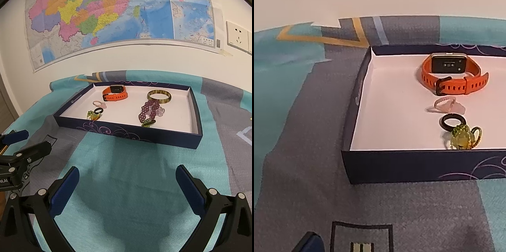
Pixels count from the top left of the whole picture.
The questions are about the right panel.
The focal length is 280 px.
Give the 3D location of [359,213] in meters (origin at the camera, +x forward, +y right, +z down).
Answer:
(0.181, -0.015, 0.057)

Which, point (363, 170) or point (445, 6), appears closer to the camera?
point (363, 170)

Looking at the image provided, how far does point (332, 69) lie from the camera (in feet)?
1.145

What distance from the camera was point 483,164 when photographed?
0.182 metres

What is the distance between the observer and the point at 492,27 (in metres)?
0.366

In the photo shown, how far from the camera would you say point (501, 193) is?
18.2cm

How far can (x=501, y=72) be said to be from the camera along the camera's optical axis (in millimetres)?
316

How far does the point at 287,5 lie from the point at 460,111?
1.024ft

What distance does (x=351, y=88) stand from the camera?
307mm

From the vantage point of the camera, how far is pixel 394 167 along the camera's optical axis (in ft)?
0.617

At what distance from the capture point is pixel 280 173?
213 mm

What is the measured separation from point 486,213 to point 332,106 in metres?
0.182

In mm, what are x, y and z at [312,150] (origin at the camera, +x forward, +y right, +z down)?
(234, -58, 19)

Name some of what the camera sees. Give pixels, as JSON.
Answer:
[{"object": "pink ring", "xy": [448, 105]}, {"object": "green glass ring", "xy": [467, 137]}, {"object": "orange watch", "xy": [454, 72]}]

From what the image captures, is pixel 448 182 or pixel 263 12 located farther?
pixel 263 12

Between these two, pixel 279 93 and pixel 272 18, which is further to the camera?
pixel 272 18

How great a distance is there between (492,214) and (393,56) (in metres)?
0.225

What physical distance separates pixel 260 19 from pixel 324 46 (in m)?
0.126
